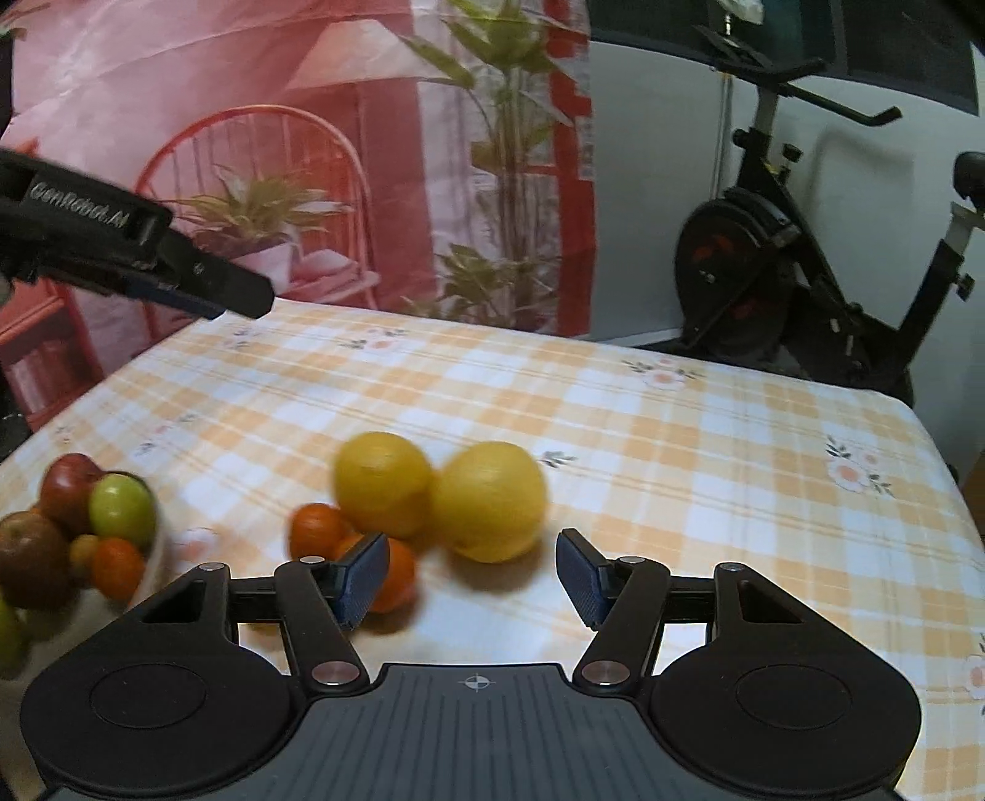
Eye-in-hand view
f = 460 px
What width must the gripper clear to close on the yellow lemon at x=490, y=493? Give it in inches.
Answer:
2.1in
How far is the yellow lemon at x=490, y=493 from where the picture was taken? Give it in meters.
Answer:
0.199m
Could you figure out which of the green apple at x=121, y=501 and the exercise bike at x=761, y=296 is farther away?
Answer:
the exercise bike
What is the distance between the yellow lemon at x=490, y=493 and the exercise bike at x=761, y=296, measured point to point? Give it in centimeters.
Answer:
113.4cm
